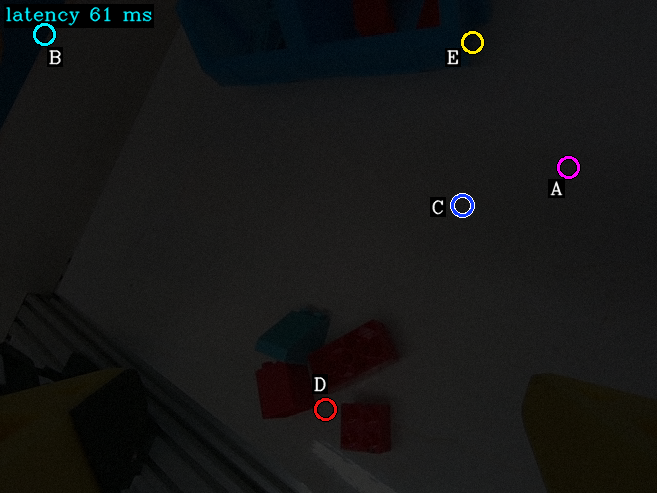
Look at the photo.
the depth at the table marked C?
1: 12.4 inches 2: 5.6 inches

1: 12.4 inches

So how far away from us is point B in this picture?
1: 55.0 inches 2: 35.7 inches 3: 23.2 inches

3: 23.2 inches

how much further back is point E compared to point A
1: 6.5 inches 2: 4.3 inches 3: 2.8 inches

3: 2.8 inches

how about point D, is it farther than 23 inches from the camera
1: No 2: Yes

1: No

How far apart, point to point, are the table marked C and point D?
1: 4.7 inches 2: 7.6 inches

2: 7.6 inches

